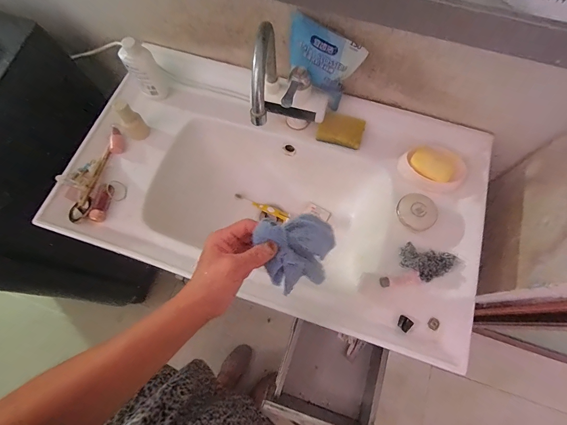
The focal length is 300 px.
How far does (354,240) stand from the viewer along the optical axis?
64.8 centimetres

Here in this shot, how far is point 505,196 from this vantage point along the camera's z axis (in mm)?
654

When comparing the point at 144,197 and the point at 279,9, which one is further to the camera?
the point at 144,197

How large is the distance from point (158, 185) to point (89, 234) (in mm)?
154

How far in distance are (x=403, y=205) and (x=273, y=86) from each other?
332 mm

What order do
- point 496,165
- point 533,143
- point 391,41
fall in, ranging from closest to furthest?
point 391,41
point 533,143
point 496,165

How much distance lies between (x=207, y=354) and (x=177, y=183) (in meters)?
0.802

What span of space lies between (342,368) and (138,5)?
110.4cm

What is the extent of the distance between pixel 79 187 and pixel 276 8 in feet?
1.592

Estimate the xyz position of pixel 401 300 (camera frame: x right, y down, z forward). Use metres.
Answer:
(0.206, 0.153, 0.528)

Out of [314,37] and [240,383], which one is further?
[240,383]

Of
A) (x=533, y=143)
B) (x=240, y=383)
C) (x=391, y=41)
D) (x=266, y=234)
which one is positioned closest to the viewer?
(x=266, y=234)

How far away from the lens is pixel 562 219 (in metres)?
0.488

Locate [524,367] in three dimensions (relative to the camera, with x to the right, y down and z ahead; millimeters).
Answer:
(914, 589, 1152)

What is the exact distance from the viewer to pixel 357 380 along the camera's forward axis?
687mm

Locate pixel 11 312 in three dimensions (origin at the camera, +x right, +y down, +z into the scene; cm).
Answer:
(-124.1, 45.5, 138.5)

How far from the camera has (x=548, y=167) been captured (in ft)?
1.825

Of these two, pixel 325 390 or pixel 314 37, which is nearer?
pixel 314 37

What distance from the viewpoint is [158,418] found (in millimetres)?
538

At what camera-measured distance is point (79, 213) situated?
0.568m

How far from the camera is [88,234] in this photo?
0.564 metres

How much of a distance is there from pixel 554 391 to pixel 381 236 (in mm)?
1085

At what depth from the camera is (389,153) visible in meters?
0.691
